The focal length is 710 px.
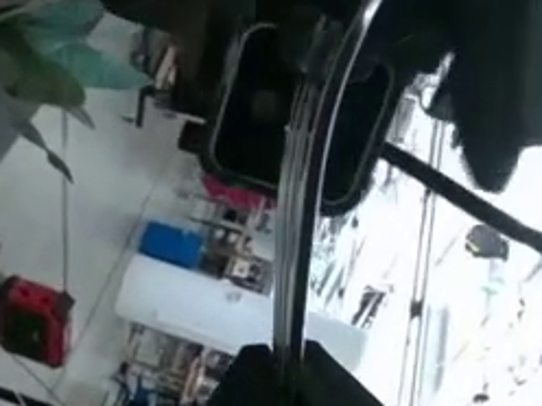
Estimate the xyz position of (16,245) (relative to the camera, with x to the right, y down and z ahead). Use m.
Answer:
(-1.380, 0.229, 3.717)

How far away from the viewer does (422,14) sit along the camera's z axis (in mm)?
166

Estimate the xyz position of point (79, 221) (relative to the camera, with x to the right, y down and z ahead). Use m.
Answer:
(-1.313, 0.128, 4.759)

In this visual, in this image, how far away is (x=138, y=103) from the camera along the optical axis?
5.226 meters

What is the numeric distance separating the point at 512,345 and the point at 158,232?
8.877 feet

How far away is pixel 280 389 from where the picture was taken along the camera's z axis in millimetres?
89

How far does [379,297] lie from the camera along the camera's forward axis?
4428 millimetres

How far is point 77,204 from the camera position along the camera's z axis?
4582mm

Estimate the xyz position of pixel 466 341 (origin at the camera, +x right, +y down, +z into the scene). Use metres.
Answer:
(1.109, 0.802, 4.161)

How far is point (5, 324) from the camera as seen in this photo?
11.717 ft

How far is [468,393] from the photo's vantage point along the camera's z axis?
3.965 m

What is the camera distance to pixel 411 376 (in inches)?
162.89

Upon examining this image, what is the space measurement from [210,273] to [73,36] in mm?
4782

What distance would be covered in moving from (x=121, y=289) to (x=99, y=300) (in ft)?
0.582

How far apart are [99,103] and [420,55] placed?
4.467m

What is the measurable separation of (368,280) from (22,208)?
84.35 inches

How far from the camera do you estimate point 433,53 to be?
0.174m

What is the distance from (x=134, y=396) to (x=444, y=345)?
1.937m
